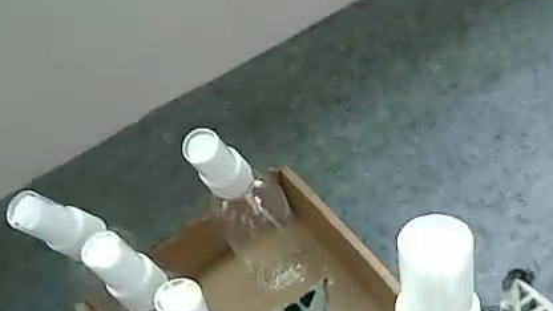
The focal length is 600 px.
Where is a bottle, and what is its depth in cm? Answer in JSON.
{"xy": [251, 210], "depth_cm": 31.9}
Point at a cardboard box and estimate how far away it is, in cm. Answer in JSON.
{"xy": [364, 287], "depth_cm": 37.5}
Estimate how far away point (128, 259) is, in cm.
25.3
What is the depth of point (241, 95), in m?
0.498
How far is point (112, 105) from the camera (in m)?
0.473
